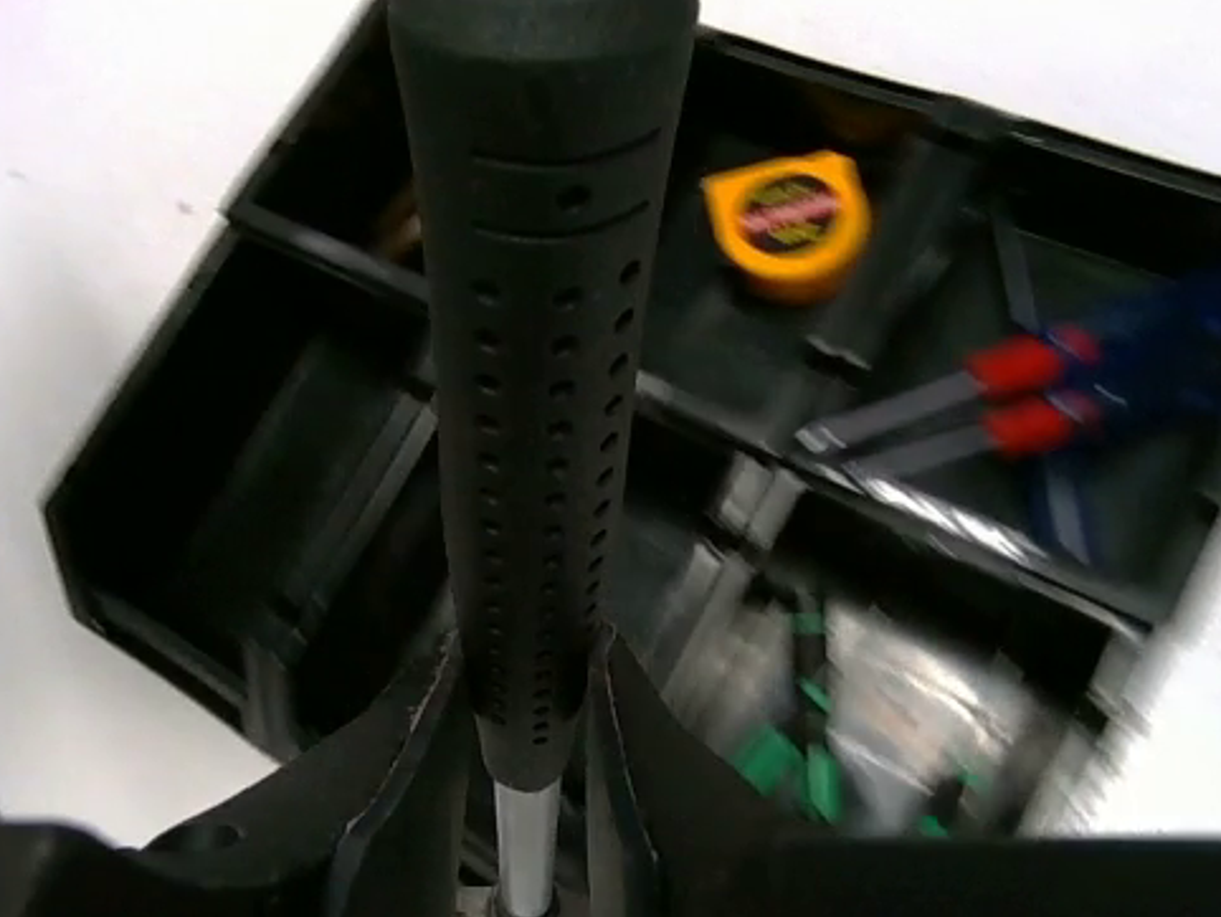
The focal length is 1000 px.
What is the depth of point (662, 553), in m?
0.390
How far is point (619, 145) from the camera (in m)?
0.072
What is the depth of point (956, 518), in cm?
28.4
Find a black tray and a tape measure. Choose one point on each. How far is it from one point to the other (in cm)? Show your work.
Black tray: pixel (244, 518), depth ≈ 44.5 cm
Tape measure: pixel (789, 216), depth ≈ 38.9 cm
Offset across the image ≈ 26.0 cm
Depth offset = 44.5 − 38.9 = 5.6 cm
Straight-line distance = √(offset across the image² + depth offset²) = √(26.0² + 5.6²) = 26.6 cm
